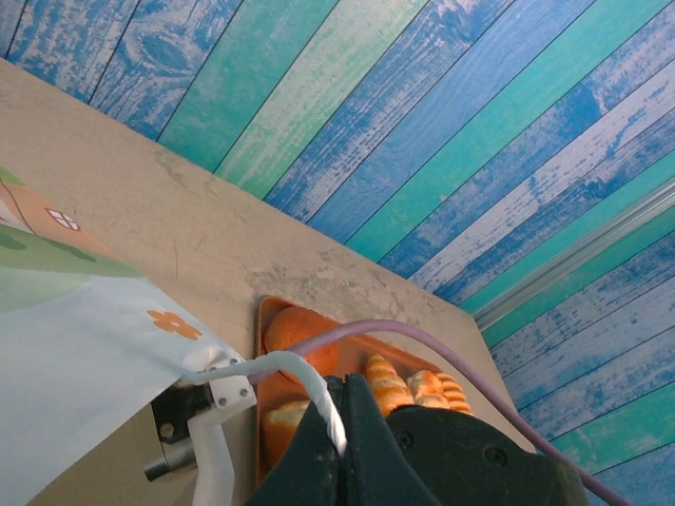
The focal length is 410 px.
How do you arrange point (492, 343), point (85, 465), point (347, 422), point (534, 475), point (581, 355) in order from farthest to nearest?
1. point (492, 343)
2. point (581, 355)
3. point (85, 465)
4. point (534, 475)
5. point (347, 422)

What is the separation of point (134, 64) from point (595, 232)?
0.932 meters

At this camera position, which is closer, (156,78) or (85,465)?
(85,465)

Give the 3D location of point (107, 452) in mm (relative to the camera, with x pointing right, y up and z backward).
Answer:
(-170, -146, -299)

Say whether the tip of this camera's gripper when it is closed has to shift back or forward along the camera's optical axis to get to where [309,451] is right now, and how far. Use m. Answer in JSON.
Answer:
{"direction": "back", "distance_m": 0.034}

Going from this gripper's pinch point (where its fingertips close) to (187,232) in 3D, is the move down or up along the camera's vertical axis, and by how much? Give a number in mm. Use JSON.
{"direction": "up", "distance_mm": 59}

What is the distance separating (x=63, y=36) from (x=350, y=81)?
36.9 cm

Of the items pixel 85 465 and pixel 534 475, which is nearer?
pixel 534 475

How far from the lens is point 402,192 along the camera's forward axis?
29.67 inches

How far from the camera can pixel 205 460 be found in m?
0.159

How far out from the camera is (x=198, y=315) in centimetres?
44.3

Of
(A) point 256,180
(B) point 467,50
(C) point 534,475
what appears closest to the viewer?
(C) point 534,475

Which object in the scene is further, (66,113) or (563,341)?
(563,341)

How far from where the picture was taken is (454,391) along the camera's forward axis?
621mm

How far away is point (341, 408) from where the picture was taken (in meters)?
0.078

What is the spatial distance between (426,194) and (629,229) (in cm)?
46.7

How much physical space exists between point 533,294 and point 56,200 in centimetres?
93.9

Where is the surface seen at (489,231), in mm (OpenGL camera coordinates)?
(314, 46, -857)

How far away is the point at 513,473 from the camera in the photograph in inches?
4.55

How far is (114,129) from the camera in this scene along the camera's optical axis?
1.772ft

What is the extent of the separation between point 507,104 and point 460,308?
0.517 m

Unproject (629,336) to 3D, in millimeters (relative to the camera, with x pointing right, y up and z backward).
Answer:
(563, -162, -790)

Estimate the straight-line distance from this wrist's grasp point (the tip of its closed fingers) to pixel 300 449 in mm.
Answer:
34

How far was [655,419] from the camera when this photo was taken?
2.324 ft

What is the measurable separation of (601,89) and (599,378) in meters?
0.539

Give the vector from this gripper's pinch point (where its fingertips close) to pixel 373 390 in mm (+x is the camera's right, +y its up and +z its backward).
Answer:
(43, -139, -421)

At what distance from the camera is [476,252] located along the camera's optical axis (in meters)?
0.895
